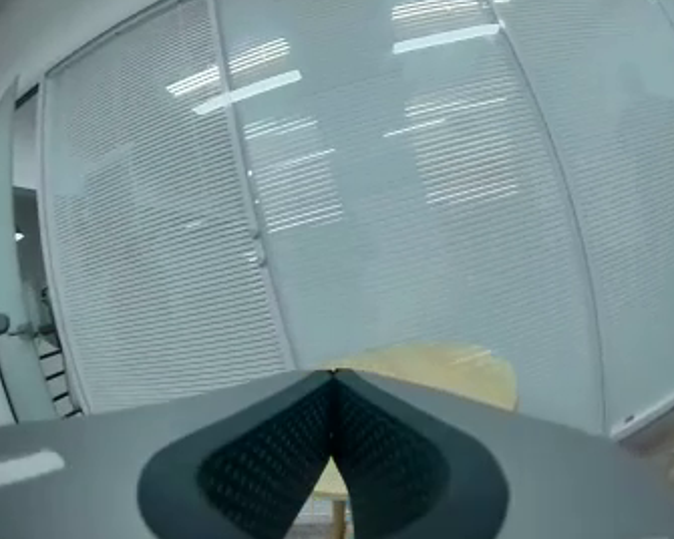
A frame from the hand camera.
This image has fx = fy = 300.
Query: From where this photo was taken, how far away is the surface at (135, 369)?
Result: 118.7 centimetres
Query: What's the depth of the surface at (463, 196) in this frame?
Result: 93.0 centimetres
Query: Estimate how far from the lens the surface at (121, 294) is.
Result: 116.9 centimetres
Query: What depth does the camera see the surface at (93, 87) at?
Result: 111.7 centimetres
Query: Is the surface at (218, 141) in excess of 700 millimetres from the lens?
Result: yes
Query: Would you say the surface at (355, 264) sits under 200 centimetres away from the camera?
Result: yes
